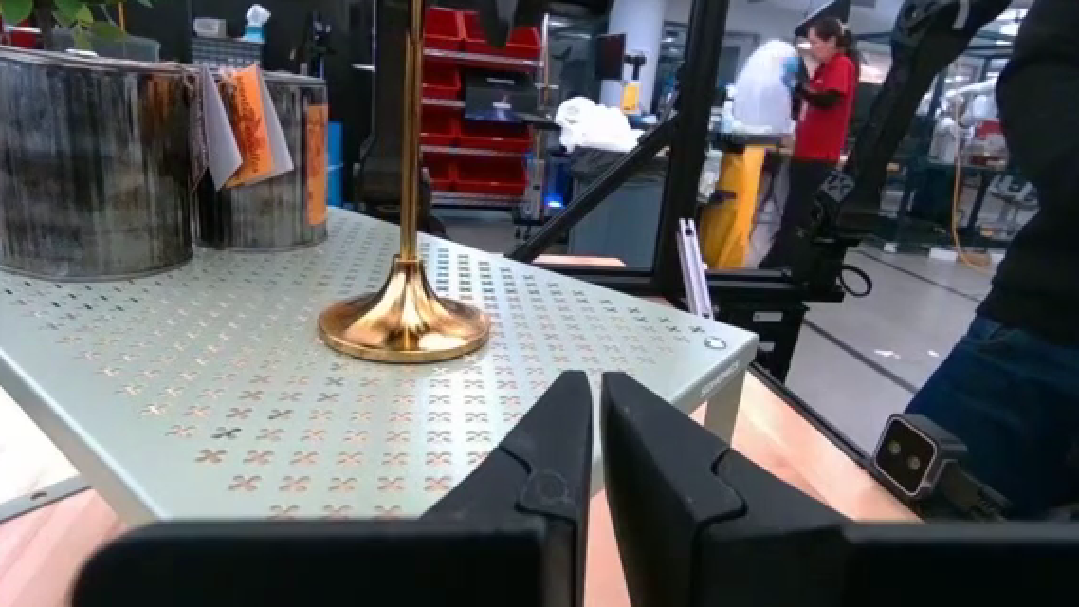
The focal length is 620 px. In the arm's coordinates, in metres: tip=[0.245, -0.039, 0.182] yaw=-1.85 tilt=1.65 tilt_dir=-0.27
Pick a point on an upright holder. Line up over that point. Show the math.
Upright holder: pixel (404, 312)
Going straight down, the gripper lands at: (569, 605)
Gap right in the picture ≈ -0.059 m
Gap up in the picture ≈ 0.120 m
Picture right, in the arm's axes = (cos(yaw), sin(yaw)) = (cos(-1.85), sin(-1.85)) = (-0.276, -0.961)
Picture up, in the arm's axes = (-sin(yaw), cos(yaw)) = (0.961, -0.276)
Move = gap right · picture right + gap up · picture up = -0.059 · (-0.276, -0.961) + 0.120 · (0.961, -0.276) = (0.132, 0.024) m
Goal = tip + move = (0.245, -0.039) + (0.132, 0.024) = (0.377, -0.015) m
Distance to move = √(0.132² + 0.024²) = 0.134 m
Already lined up (within 0.02 m)? 0.134 ≥ 0.02, so no
